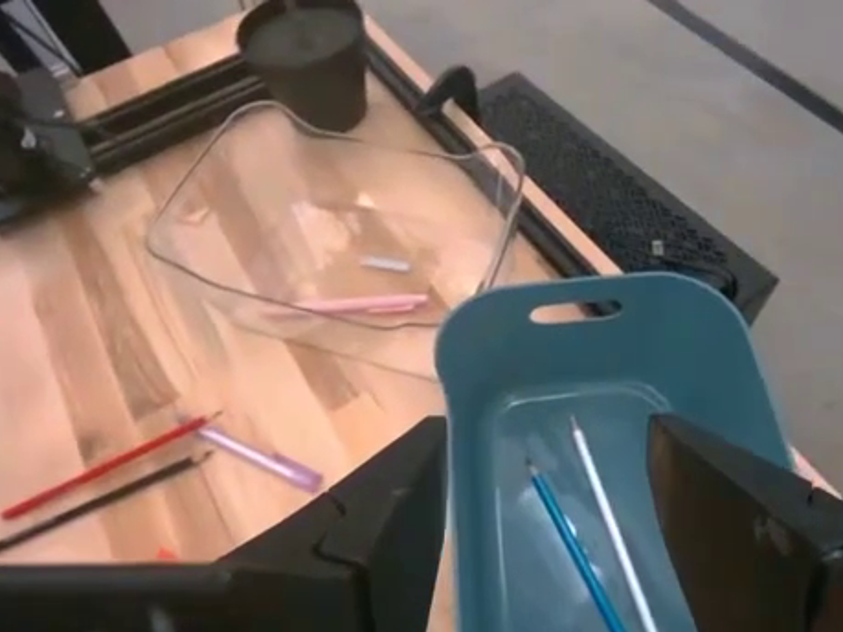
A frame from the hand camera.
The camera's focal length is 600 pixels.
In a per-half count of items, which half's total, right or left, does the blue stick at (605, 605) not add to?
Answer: Left.
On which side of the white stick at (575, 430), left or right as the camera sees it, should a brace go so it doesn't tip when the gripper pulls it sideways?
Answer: Left.
